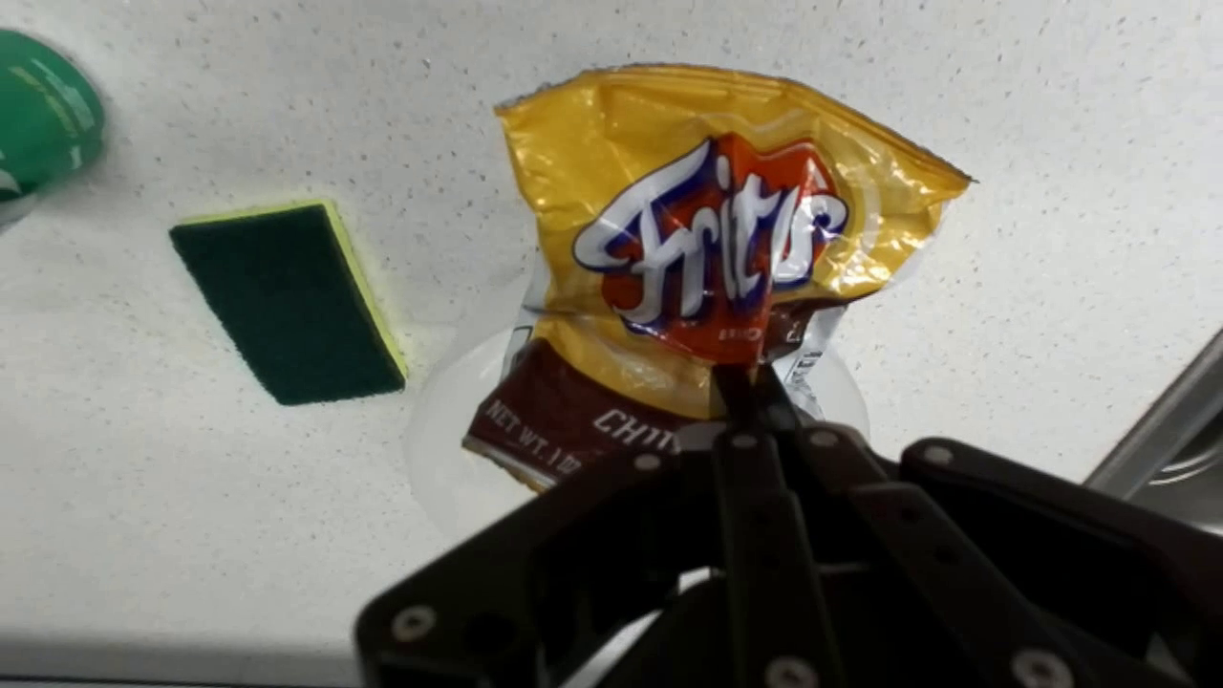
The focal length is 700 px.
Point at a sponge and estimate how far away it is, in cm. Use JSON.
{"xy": [269, 261], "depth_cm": 31.2}
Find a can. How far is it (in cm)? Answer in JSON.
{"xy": [53, 118], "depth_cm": 25.1}
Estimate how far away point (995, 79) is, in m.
0.287
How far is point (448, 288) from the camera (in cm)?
34.5
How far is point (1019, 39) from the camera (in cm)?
27.7
